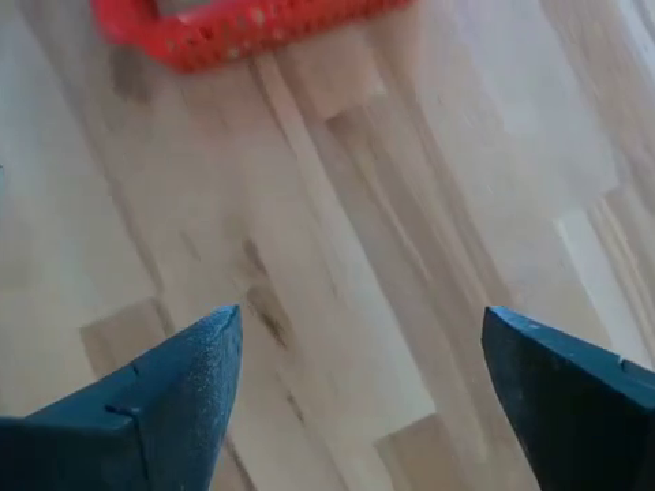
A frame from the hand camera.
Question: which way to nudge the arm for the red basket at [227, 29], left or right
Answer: Left.

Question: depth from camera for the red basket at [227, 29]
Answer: 6.7 inches.

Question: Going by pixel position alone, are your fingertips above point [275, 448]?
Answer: Yes.

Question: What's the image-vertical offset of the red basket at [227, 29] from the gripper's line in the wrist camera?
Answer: Up by 2.9 inches.

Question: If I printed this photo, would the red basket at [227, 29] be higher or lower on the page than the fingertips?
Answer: Higher.

